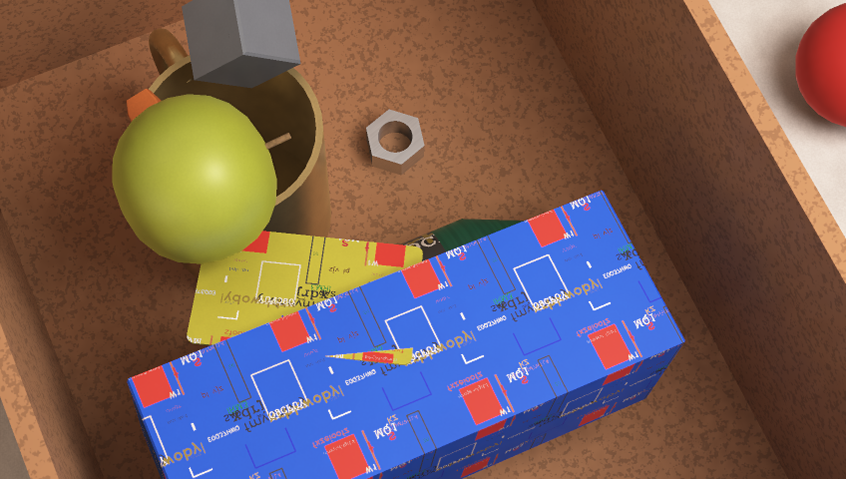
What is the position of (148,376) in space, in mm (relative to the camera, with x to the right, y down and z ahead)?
(-103, 51, 578)

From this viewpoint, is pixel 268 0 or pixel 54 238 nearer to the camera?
pixel 268 0

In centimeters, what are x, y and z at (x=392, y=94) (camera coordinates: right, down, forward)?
(-1.5, -7.2, 76.7)

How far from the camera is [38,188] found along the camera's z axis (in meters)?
0.745

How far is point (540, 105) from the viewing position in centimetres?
76.6

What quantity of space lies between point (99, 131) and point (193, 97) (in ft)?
0.627

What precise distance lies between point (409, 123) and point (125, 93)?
14.2 centimetres

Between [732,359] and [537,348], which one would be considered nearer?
[537,348]

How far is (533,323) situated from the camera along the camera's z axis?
0.598 meters

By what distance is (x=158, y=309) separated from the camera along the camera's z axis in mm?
725

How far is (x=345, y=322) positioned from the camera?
59.3 centimetres

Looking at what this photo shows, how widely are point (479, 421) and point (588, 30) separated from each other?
0.224 m

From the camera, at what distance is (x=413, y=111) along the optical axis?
764 mm

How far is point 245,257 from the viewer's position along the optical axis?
0.609 m

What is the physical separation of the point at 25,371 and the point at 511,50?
31.9cm

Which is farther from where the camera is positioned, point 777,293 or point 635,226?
point 635,226

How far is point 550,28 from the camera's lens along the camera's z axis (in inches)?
30.56
